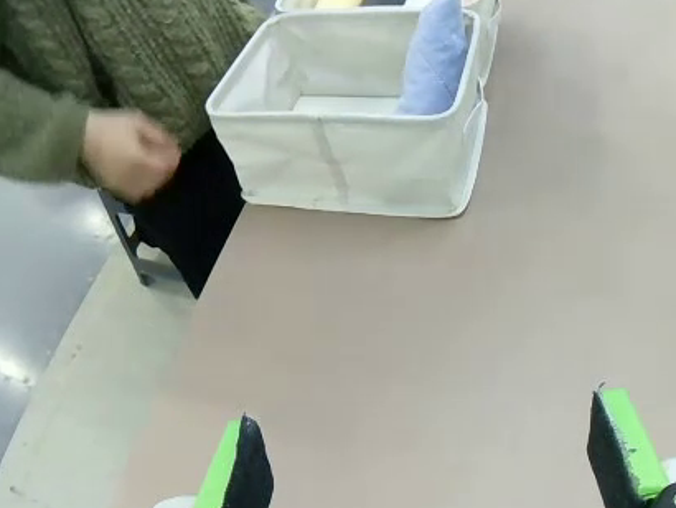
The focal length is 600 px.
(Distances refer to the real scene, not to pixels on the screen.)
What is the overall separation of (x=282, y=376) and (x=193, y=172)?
15.14 inches

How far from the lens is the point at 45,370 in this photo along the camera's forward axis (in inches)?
68.61

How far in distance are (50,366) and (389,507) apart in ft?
5.246

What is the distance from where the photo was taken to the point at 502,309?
56.8cm

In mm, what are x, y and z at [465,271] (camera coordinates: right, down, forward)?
(131, 18, 604)

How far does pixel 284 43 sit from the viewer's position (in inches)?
30.25

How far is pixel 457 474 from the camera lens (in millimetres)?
480

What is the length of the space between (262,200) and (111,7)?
0.295m

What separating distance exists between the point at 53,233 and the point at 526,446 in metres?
2.120

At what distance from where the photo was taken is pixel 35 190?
237.3 cm

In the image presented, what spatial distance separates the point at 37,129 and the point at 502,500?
55.8 cm

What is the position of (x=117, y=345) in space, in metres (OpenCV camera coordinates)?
(-0.679, 0.281, 1.748)

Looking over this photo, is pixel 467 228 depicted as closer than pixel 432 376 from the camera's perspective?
No

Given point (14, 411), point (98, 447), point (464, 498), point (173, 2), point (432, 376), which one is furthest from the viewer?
point (14, 411)

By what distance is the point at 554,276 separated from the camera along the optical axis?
578mm

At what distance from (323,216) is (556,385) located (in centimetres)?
32.5

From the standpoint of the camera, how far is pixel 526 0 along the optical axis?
905 millimetres

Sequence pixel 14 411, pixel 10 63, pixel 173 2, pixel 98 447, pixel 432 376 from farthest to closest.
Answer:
pixel 14 411 → pixel 98 447 → pixel 173 2 → pixel 10 63 → pixel 432 376

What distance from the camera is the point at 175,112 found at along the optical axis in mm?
725

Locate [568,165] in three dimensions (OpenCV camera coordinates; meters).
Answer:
(0.270, -0.104, 0.664)

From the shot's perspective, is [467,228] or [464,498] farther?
[467,228]

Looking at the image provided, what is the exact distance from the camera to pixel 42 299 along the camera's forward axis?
194.4 centimetres

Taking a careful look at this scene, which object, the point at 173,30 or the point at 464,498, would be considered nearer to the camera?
the point at 464,498
